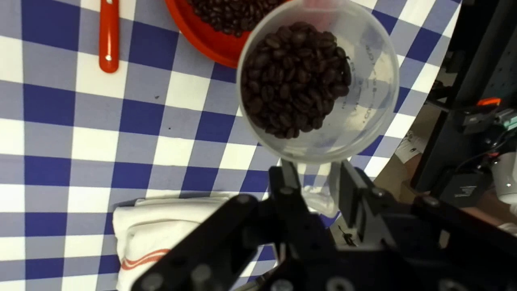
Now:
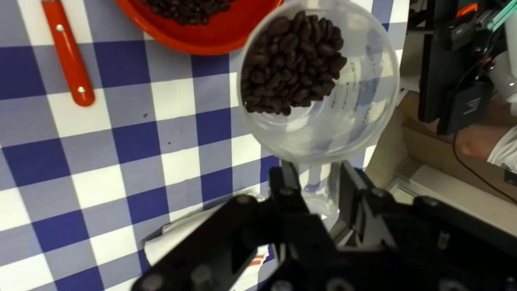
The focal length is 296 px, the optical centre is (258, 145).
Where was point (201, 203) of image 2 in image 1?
[179, 190]
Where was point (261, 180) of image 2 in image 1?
[241, 189]
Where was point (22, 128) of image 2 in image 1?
[45, 72]
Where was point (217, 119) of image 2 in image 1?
[220, 122]
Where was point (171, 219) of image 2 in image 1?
[147, 195]
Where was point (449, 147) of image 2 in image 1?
hidden
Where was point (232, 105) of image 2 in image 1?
[237, 114]
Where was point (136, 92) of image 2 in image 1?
[156, 75]
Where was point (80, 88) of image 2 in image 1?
[108, 55]
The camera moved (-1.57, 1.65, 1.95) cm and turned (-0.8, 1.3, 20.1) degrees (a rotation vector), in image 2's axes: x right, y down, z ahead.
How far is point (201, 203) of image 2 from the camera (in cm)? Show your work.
In image 1: (179, 190)
Lens distortion: small
With the camera's turn undone = (179, 190) rotated by (0.8, -1.3, -20.1) degrees = (192, 212)
Disparity in x = 192 - 201 = -9 px, too small to triangulate
Depth: about 37.6 cm
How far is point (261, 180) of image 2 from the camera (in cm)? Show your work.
In image 1: (241, 189)
Lens distortion: small
With the camera's turn undone = (241, 189) rotated by (0.8, -1.3, -20.1) degrees = (250, 189)
Disparity in x = 250 - 261 = -11 px
Pixels from centre = 250 - 258 = -8 px
Depth = (focal length * move right - pixels from centre * move ahead) / disparity = (296 * (-1.57) - (-8) * 1.95) / (-11) = (-464.72 - (-15.6)) / (-11) = -449.12 / (-11) = 40.8 cm
